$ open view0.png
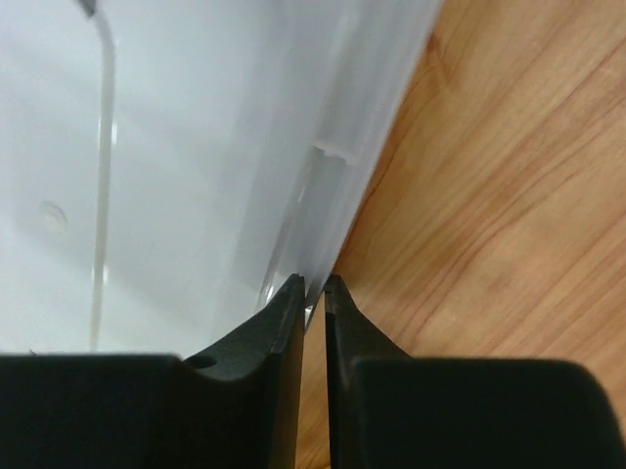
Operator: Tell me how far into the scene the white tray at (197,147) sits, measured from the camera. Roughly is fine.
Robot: The white tray at (197,147) sits about 14 centimeters away.
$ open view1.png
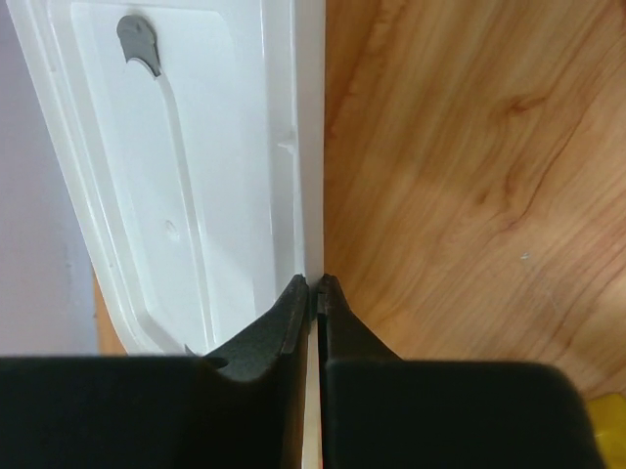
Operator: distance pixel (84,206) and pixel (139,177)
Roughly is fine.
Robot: They're about 5 centimeters apart.
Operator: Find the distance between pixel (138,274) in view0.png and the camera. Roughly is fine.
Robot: The depth is 18 centimeters.
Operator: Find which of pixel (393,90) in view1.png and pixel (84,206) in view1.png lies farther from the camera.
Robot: It would be pixel (84,206) in view1.png.
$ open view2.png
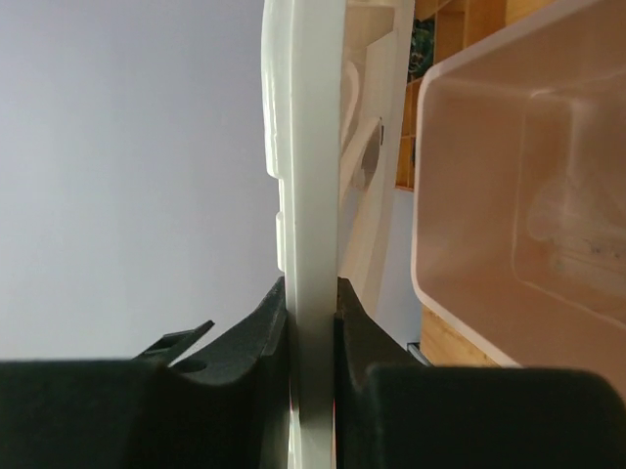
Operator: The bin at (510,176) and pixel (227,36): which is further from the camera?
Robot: It's pixel (227,36).
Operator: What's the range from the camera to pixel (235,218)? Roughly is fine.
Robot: About 75 centimeters from the camera.
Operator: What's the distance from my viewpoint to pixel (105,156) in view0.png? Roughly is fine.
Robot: The camera is 15 centimeters from pixel (105,156) in view0.png.
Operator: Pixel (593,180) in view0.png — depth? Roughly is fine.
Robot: Estimated at 11 centimeters.
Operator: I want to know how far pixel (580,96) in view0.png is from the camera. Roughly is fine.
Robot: About 10 centimeters from the camera.
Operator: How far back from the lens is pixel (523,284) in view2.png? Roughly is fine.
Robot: Approximately 39 centimeters.
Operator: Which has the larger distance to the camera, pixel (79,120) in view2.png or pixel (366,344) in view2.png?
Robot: Pixel (79,120) in view2.png is deeper.
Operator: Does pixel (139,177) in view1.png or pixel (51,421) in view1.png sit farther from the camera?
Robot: That would be pixel (139,177) in view1.png.
